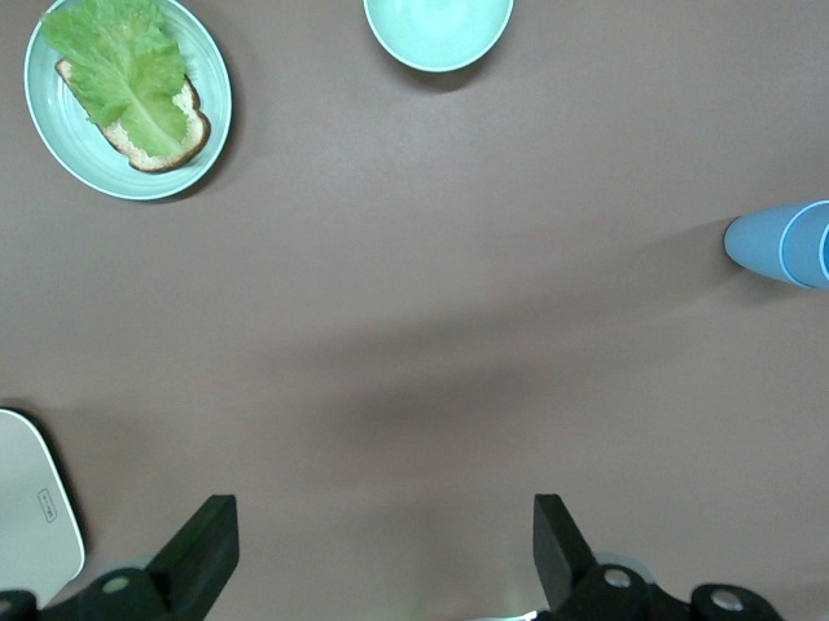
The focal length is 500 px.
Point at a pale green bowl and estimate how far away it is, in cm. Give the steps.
Position in the image: (439, 29)
Opposite edges: (374, 36), (499, 36)
Span in the image = 499 - 374 = 125 px
True span ≈ 11.3 cm
Depth = focal length × true span / span in the image = 500 × 11.3 / 125 = 45.2 cm
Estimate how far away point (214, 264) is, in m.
0.543
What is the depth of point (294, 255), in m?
0.541
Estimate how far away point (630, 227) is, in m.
0.535
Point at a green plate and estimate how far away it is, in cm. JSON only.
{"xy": [58, 136], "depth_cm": 50.1}
